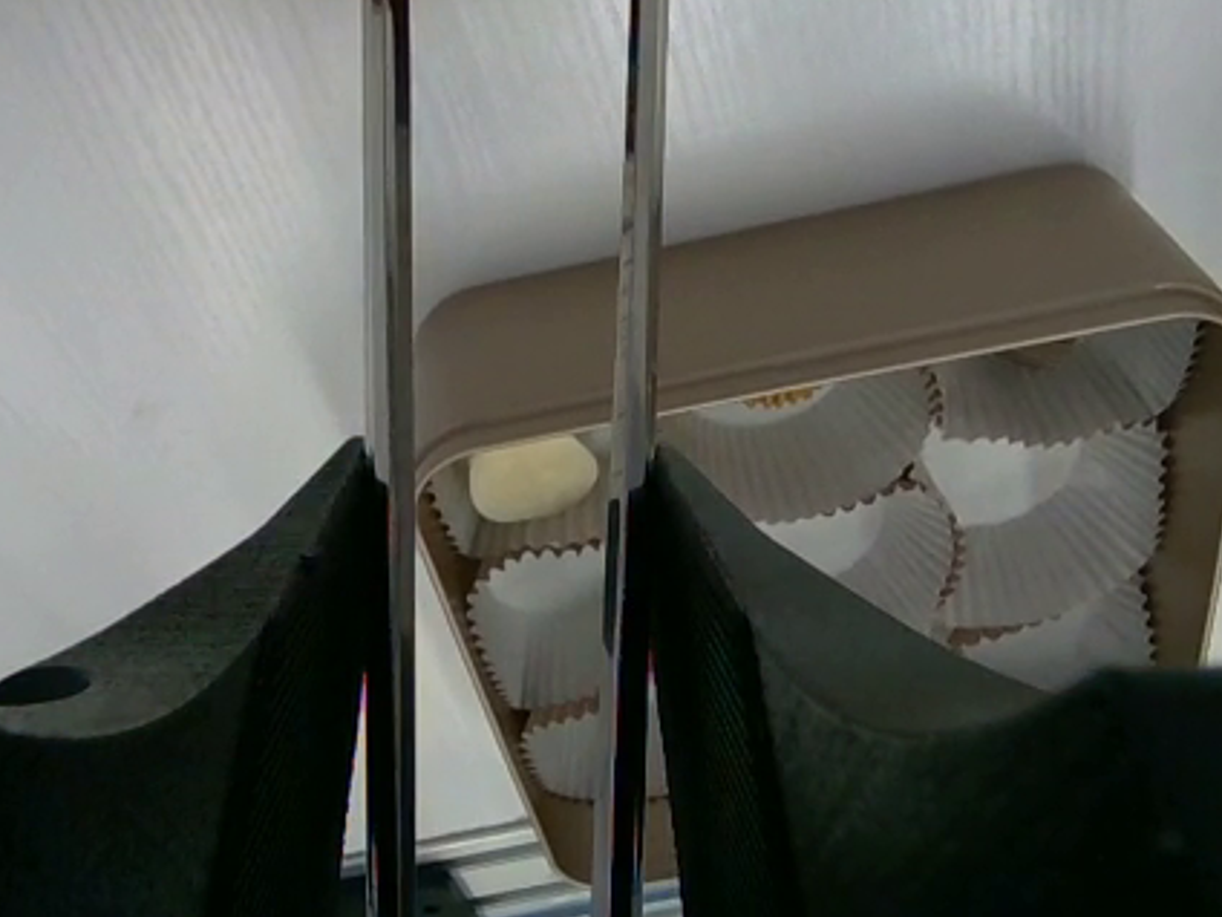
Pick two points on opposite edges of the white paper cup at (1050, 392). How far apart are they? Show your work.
Physical size ≈ 5.8 cm
Edge pixels: (939, 415), (1188, 366)
Apparent size = √((1188 − 939)² + (415 − 366)²) = 254 px
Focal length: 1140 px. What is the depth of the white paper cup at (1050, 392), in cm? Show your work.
Distance = focal length × physical size / apparent size = 1140 × 5.8 / 254 = 26.0 cm
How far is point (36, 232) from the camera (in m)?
0.271
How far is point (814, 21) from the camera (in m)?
0.248
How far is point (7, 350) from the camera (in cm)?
29.1
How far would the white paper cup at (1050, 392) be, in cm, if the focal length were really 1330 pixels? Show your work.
Distance = focal length × physical size / apparent size = 1330 × 5.8 / 254 = 30.4 cm
